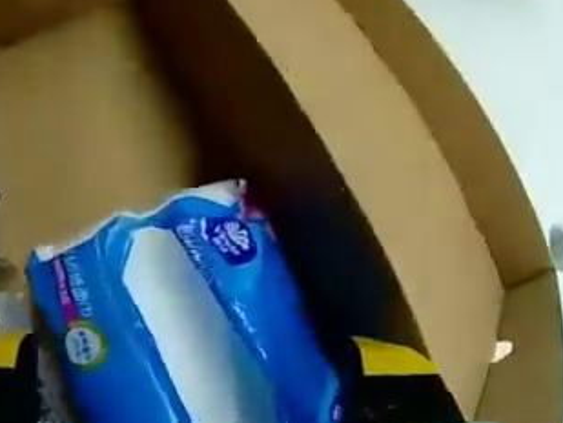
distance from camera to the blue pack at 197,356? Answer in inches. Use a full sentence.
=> The image puts the blue pack at 197,356 at a depth of 4.7 inches.
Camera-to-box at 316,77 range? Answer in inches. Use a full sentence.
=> Measured from the camera, the box at 316,77 is 5.7 inches away.
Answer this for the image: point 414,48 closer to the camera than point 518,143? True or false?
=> True
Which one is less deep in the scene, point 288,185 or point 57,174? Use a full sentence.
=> The nearer to the camera, of point 288,185 and point 57,174, is point 288,185.
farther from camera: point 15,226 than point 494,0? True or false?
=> False
